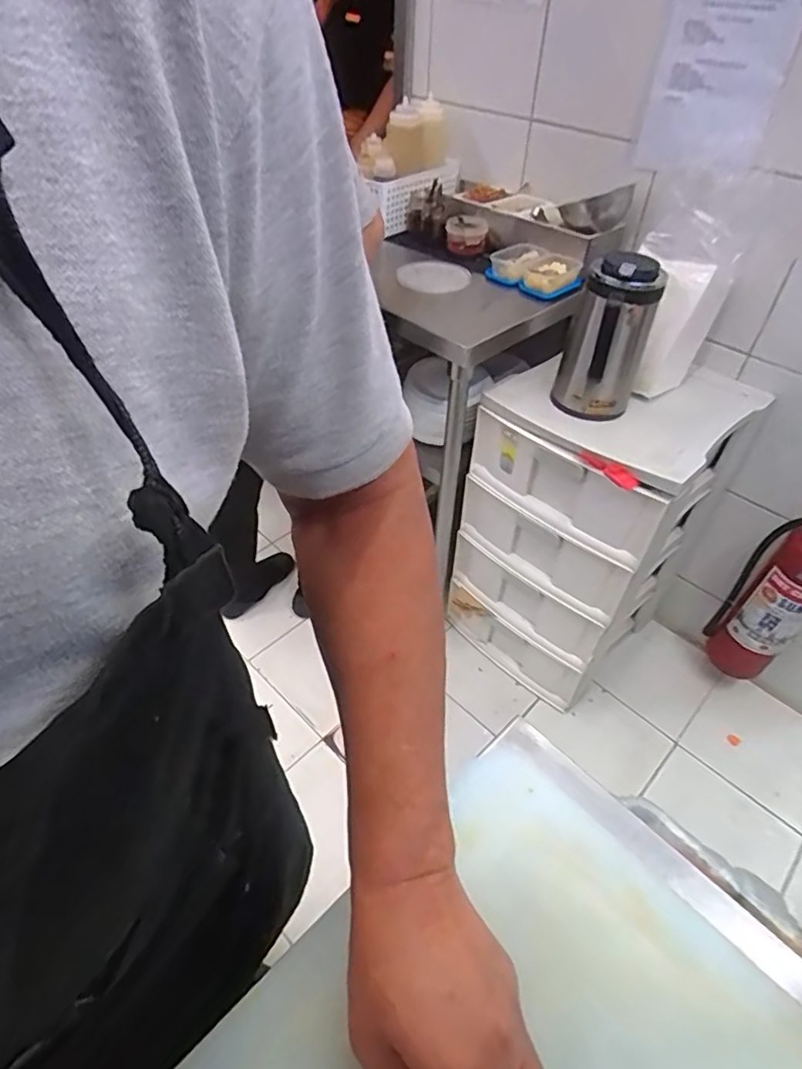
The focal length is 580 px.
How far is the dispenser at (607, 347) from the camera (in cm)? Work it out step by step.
Opposite edges: (634, 252), (582, 419)
Real size ≈ 30.5 cm
Apparent size = √((634 - 582)² + (419 - 252)²) = 175 px
Distance from the camera = focal length × real size / apparent size = 580 × 30.5 / 175 = 101.1 cm
